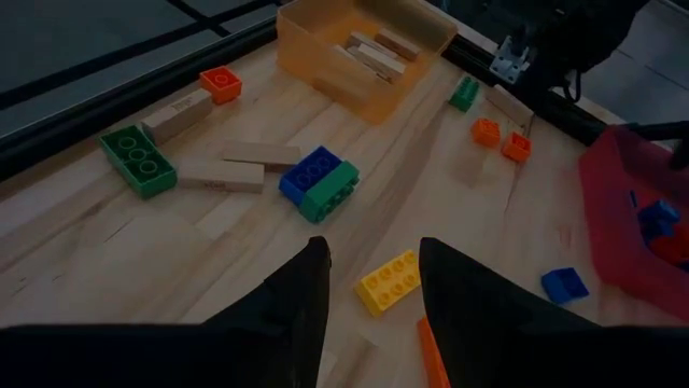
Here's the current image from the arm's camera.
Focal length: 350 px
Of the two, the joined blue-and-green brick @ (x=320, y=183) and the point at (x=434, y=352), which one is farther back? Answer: I think the joined blue-and-green brick @ (x=320, y=183).
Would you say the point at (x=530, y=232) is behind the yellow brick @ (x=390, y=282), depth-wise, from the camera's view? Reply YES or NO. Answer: YES
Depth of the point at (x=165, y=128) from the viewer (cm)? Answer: Around 32.7cm.
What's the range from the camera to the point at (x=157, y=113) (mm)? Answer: 325mm, roughly.
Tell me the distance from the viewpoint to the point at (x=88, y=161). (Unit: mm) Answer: Depth: 302mm.
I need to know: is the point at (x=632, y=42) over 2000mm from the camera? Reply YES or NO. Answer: YES
